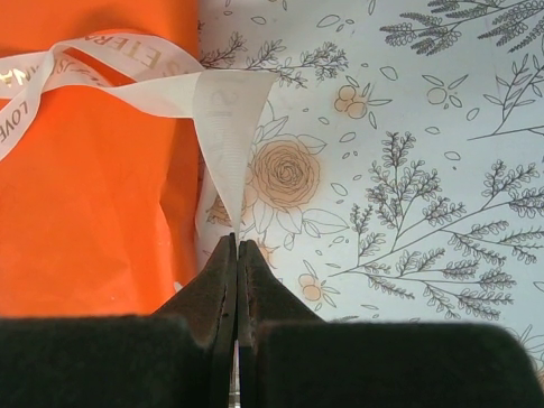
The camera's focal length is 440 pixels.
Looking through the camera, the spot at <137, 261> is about 0.243 m away.
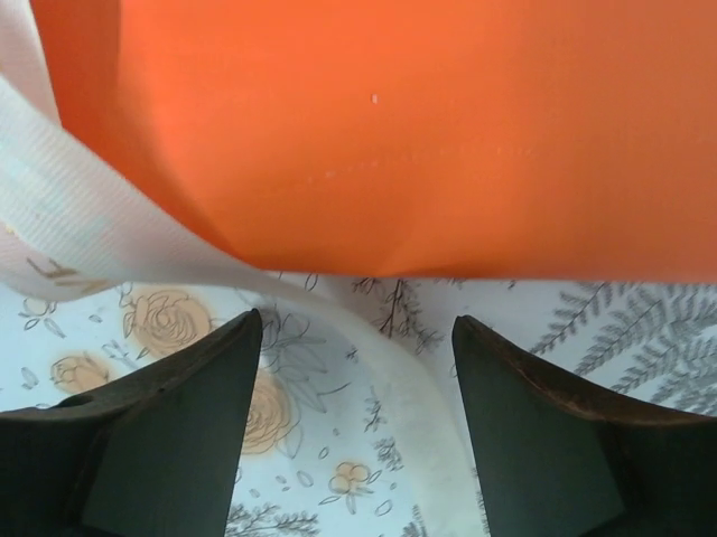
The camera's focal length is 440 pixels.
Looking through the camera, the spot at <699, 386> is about 0.172 m away.
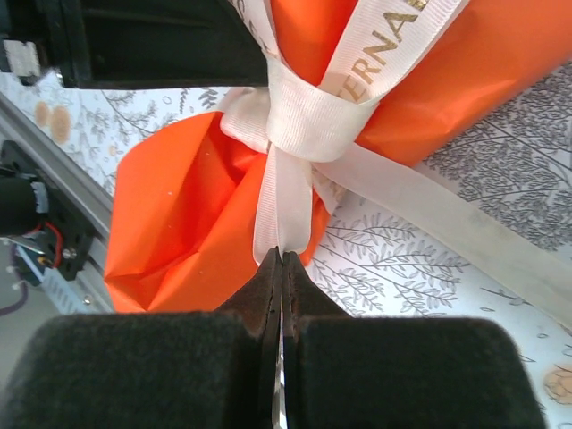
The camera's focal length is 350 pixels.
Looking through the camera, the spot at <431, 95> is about 0.142 m away.
